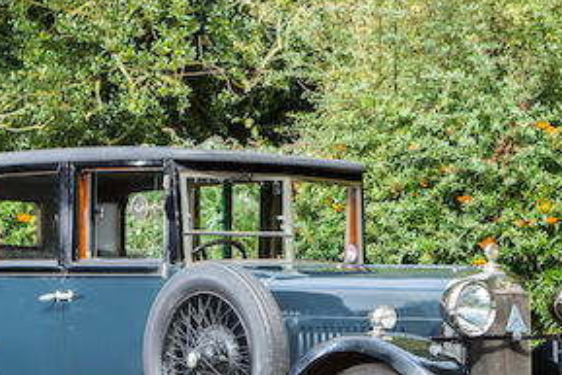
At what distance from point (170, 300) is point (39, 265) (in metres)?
1.27

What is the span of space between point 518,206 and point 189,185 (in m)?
3.15

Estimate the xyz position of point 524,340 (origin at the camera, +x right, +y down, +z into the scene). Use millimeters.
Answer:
(1207, 762, 6073)

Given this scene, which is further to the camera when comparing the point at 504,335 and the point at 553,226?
the point at 553,226

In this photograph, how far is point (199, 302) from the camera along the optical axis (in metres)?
6.05

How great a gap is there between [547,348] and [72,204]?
272 cm

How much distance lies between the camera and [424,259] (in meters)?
9.03

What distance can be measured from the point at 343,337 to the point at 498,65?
5.25 m

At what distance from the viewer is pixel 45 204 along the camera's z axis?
7180 mm

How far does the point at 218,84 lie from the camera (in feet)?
53.2

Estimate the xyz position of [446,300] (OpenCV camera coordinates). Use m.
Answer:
(0.76, 0.52, 5.65)

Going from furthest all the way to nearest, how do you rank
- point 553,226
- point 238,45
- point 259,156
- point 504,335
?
point 238,45, point 553,226, point 259,156, point 504,335

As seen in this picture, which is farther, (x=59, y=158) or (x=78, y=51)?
(x=78, y=51)

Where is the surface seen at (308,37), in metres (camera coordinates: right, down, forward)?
(0.28, -1.53, 12.79)

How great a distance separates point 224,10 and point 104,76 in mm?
1638

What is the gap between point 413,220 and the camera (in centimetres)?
927

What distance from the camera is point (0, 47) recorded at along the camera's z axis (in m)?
15.8

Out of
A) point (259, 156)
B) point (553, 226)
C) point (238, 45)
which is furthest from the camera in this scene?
point (238, 45)

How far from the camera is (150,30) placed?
48.6 feet

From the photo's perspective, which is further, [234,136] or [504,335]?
[234,136]

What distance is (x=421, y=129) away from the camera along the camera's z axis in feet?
31.5

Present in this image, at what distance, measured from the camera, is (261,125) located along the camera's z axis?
16.0 meters

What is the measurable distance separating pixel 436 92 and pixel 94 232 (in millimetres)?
3951
